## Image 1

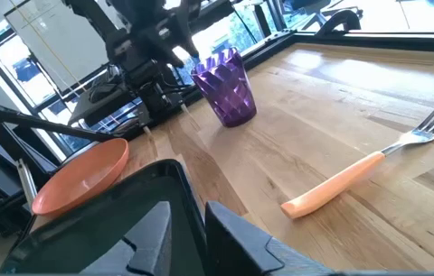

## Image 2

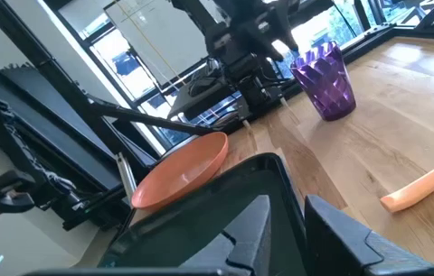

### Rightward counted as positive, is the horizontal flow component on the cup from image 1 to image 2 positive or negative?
Positive

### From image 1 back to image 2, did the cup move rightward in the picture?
Yes

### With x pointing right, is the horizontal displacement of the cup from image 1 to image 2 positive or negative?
Positive

